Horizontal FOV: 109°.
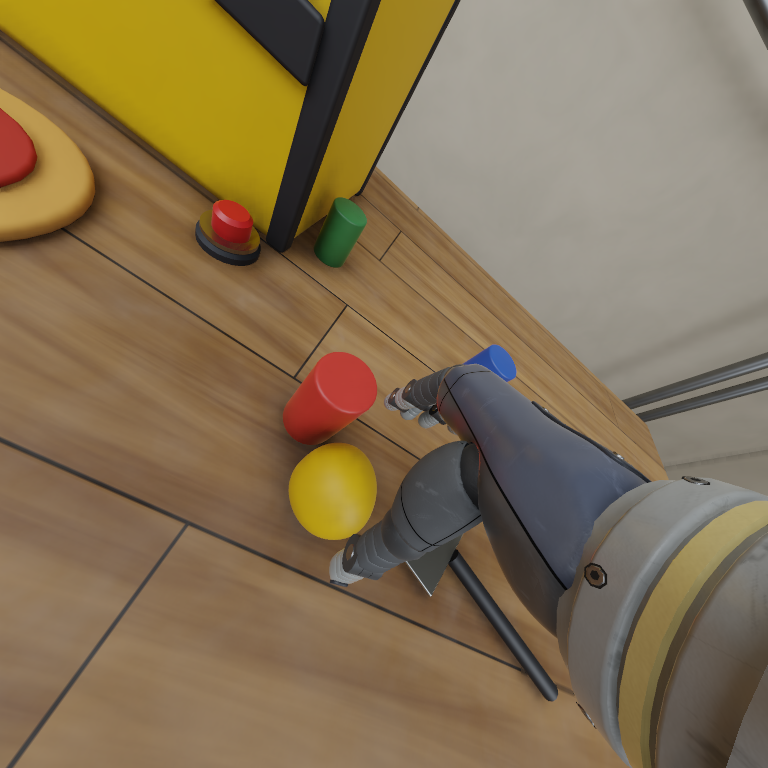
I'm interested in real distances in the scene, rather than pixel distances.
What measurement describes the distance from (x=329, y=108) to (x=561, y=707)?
0.60 m

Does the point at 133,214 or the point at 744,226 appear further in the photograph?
the point at 744,226

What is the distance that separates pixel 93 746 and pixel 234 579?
0.08 meters

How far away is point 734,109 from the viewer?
100.6 centimetres

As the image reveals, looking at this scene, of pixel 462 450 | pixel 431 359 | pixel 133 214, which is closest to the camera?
pixel 462 450

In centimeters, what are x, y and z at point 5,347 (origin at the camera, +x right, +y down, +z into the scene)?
(-23.9, -2.3, 17.3)

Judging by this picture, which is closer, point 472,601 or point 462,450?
point 462,450

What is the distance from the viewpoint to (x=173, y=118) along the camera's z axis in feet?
0.87

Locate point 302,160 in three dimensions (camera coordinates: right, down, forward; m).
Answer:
(-0.076, -0.210, 0.256)

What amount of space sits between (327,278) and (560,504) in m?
0.36

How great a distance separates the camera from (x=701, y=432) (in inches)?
79.91

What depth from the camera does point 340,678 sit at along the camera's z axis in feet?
0.63

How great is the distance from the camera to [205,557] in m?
0.18

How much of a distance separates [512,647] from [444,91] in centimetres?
179.2

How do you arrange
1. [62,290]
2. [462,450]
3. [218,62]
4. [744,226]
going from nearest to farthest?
1. [462,450]
2. [62,290]
3. [218,62]
4. [744,226]

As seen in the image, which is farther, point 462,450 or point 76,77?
point 76,77

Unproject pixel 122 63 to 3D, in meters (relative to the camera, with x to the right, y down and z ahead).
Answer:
(-0.236, -0.289, 0.246)

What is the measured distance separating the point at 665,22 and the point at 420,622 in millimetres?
1836

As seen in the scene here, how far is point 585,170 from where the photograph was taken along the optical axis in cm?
123.3

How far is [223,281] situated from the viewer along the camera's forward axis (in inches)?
10.93

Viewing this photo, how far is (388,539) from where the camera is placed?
0.11 m

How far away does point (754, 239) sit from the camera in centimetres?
123.0
